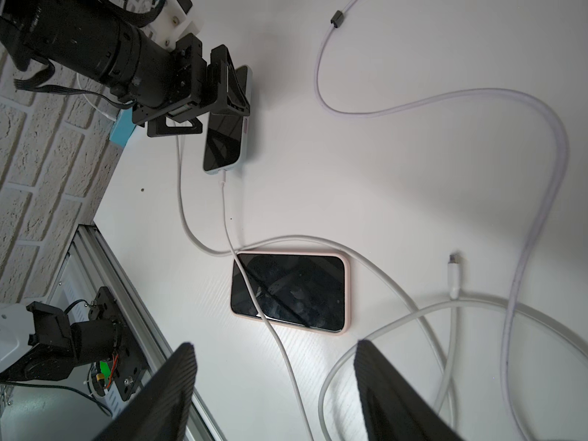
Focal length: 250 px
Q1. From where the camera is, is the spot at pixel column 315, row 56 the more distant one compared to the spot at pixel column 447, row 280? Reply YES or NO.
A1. YES

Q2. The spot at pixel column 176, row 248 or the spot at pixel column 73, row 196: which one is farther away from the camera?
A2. spot at pixel column 73, row 196

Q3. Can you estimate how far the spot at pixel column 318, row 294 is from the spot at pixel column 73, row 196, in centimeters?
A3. 62.9

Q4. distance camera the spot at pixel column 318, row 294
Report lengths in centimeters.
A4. 26.6

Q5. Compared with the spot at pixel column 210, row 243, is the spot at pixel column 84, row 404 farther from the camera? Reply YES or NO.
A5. YES

